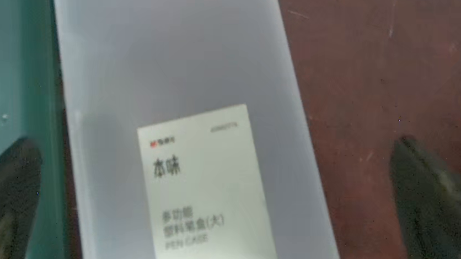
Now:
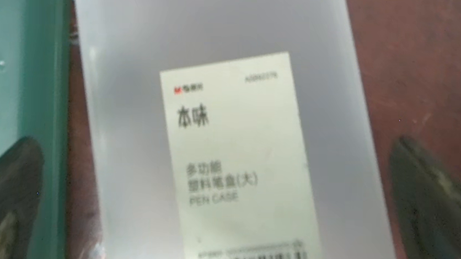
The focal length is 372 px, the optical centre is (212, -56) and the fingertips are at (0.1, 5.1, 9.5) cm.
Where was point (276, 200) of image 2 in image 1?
[241, 238]
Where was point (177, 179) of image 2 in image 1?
[154, 226]
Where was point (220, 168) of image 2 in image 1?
[191, 213]
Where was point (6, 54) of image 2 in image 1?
[9, 107]
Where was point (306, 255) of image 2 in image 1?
out of view
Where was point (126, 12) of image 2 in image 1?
[107, 78]
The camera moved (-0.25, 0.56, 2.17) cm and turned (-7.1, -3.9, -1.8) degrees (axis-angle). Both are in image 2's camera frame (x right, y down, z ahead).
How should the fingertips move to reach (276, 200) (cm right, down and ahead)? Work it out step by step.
Match in image 1: (241, 238)
Lens distortion: small, but non-square pixels can throw off triangulation
Estimated depth ≈ 9.4 cm
Right of the camera ≈ 1.6 cm
Down from the camera ≈ 6.0 cm
Offset = (right, down, depth) − fingertips = (1.6, 6.0, 9.4) − (0.1, 5.1, 9.5) = (1.5, 0.9, -0.1) cm
Between the fingers? yes
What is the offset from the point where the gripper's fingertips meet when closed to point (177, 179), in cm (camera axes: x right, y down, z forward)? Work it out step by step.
Match in image 1: (154, 226)
Lens distortion: small, but non-square pixels can throw off triangulation
Estimated depth ≈ 9.6 cm
Right of the camera ≈ -0.9 cm
Down from the camera ≈ 5.7 cm
Offset = (right, down, depth) − fingertips = (-0.9, 5.7, 9.6) − (0.1, 5.1, 9.5) = (-1.0, 0.6, 0.1) cm
Between the fingers? yes
